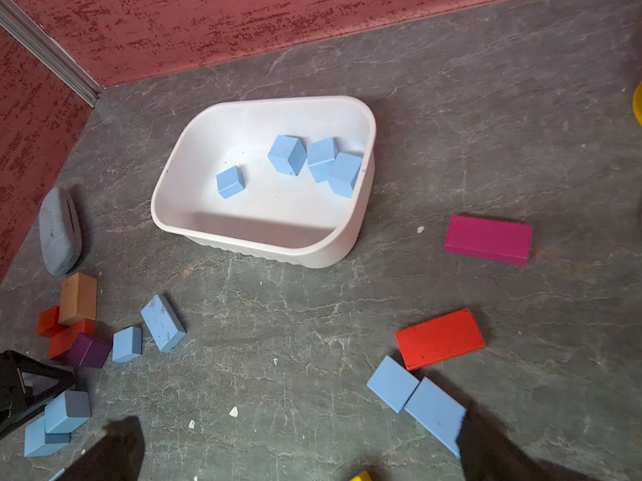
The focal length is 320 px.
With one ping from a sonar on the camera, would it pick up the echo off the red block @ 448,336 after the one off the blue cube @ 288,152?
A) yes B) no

B

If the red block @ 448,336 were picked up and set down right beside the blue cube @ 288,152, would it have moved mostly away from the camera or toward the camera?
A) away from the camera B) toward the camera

A

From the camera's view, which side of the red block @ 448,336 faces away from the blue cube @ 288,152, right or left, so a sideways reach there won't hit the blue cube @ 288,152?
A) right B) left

A

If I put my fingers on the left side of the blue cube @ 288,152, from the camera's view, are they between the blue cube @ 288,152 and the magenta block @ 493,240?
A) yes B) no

B

